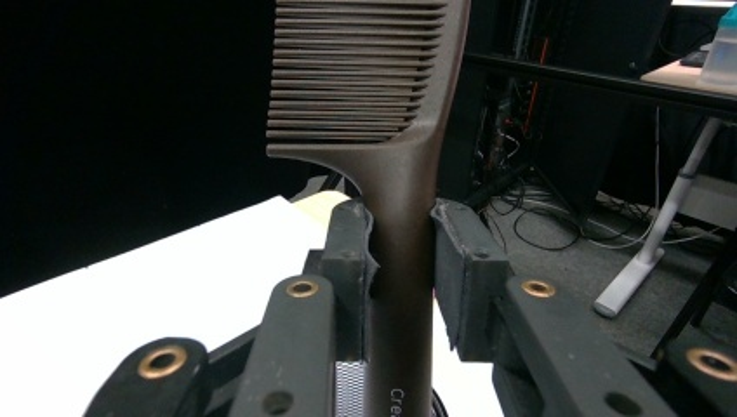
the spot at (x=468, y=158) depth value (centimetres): 156.7
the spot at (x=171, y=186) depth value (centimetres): 57.2
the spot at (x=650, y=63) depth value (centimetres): 134.3
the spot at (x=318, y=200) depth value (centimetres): 55.0
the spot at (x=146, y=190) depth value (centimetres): 55.4
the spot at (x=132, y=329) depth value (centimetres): 34.3
